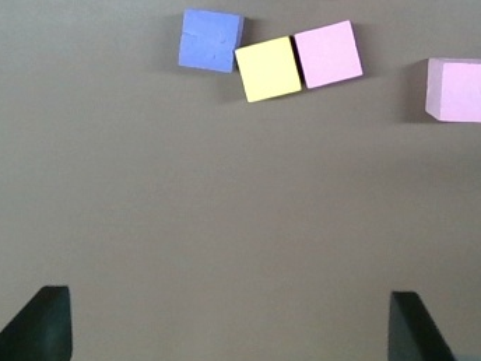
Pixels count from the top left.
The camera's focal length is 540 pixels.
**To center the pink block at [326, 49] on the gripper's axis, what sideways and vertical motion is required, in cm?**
7.5 cm to the right and 9.5 cm up

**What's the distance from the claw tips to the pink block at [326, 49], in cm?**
approximately 43.4 cm

